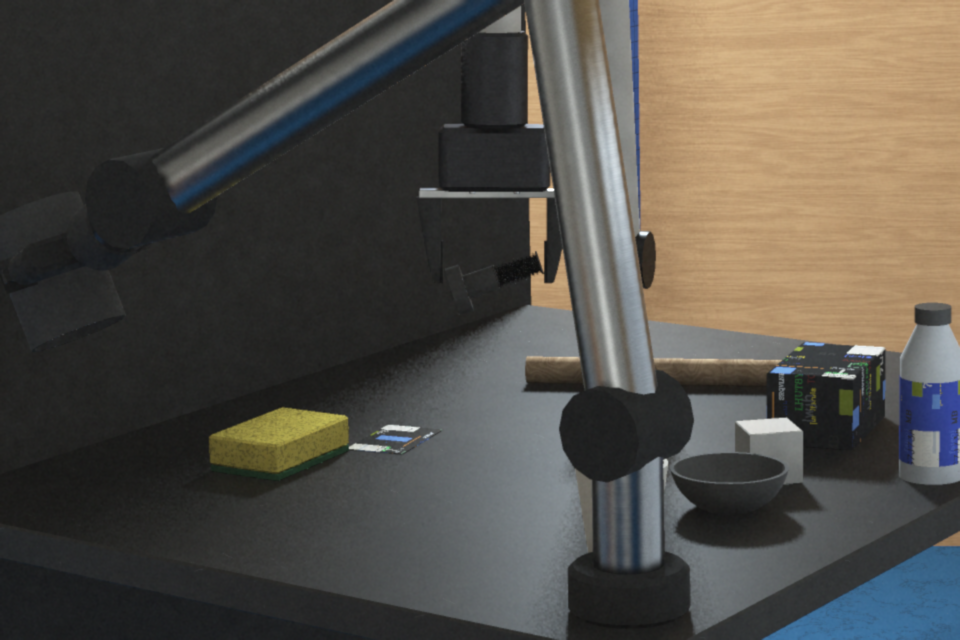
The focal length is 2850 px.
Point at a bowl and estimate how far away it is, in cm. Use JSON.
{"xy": [729, 480], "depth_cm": 231.0}
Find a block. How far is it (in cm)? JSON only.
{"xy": [773, 443], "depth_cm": 233.0}
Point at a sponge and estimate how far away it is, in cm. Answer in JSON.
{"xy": [279, 444], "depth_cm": 238.4}
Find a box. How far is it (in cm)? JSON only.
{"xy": [829, 393], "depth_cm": 243.4}
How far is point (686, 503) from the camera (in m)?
2.293
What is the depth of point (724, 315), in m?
5.069
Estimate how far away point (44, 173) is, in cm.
243.4
